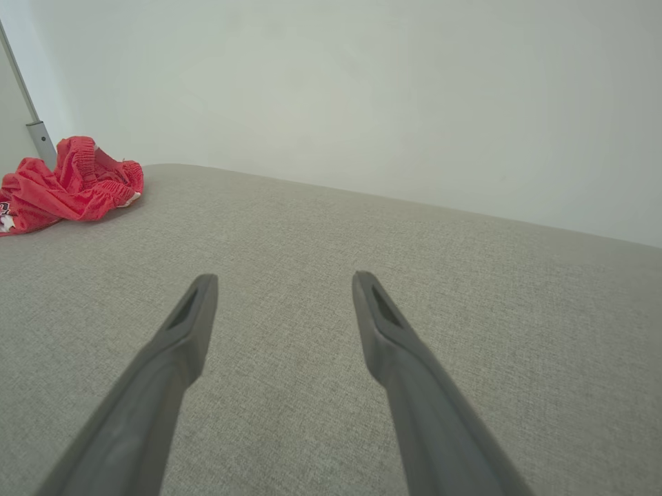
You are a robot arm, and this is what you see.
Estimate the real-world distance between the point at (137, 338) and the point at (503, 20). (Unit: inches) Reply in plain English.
Looks like 20.9 in.
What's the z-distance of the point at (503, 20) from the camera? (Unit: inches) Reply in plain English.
The point at (503, 20) sits about 17.5 in away.
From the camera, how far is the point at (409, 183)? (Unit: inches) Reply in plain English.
The point at (409, 183) sits about 22.7 in away.
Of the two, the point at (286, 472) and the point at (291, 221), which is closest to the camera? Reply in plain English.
I'd say the point at (286, 472).
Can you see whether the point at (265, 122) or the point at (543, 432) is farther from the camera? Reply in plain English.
The point at (265, 122), by depth.
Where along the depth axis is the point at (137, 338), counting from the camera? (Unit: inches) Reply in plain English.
It's about 8.4 in away.
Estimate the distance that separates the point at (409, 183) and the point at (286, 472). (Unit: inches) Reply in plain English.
My estimate is 19.6 in.
